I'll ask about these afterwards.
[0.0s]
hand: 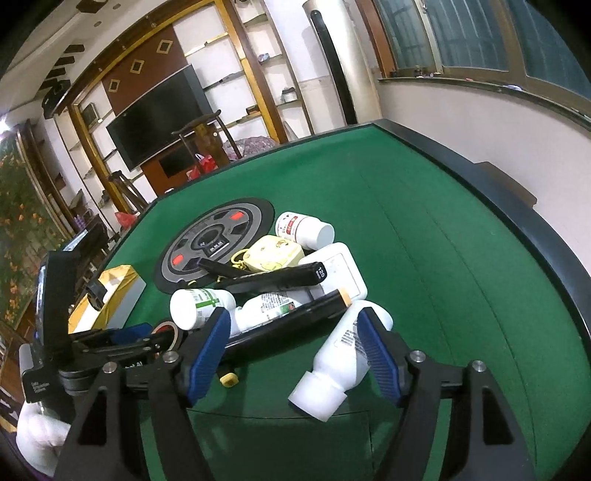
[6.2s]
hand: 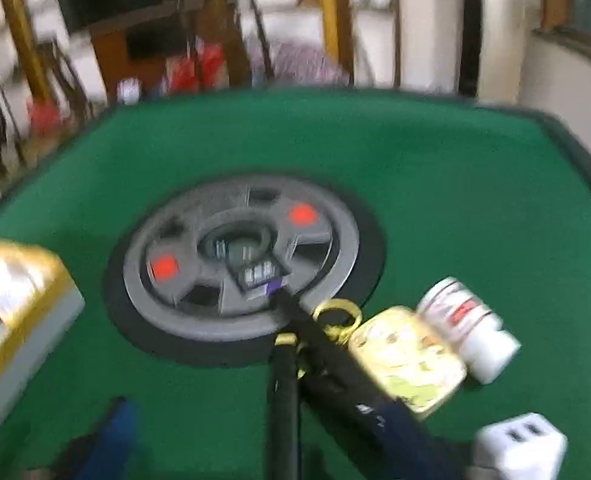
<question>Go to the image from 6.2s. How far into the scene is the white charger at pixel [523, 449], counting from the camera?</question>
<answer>It's about 10.6 centimetres away.</answer>
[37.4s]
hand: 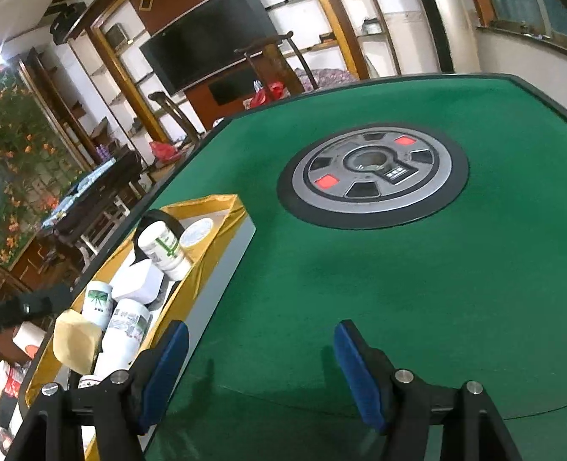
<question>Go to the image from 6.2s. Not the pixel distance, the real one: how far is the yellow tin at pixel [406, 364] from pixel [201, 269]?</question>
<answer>Straight line: 16.1 centimetres.</answer>
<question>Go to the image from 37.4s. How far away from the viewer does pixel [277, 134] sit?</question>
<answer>45.8 centimetres or so.</answer>
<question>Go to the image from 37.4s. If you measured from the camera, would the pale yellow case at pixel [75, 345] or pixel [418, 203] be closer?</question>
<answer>Pretty sure it's the pale yellow case at pixel [75, 345].</answer>
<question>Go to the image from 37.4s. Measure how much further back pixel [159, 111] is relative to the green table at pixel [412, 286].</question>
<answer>Close to 226.1 centimetres.</answer>
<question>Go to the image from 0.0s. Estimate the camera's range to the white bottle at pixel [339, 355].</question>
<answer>About 11.6 centimetres.</answer>
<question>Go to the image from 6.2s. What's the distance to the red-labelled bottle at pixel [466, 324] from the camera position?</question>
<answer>The camera is 18.3 centimetres from the red-labelled bottle at pixel [466, 324].</answer>
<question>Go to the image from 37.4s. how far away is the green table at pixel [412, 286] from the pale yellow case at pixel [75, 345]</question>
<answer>That's roughly 25.7 centimetres.</answer>
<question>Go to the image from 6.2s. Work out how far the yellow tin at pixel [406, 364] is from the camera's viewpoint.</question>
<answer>Roughly 17.9 centimetres from the viewpoint.</answer>
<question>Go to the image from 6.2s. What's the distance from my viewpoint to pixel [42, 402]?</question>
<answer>Roughly 18.0 centimetres from the viewpoint.</answer>
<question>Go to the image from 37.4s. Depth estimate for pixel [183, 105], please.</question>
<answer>Estimated at 234.2 centimetres.</answer>
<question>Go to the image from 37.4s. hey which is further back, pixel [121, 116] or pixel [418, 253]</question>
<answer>The farther one is pixel [121, 116].</answer>
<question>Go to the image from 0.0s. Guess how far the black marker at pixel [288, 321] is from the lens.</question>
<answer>14.5 centimetres or so.</answer>
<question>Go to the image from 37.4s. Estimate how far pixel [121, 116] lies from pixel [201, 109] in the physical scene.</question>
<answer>I'd say 110.5 centimetres.</answer>
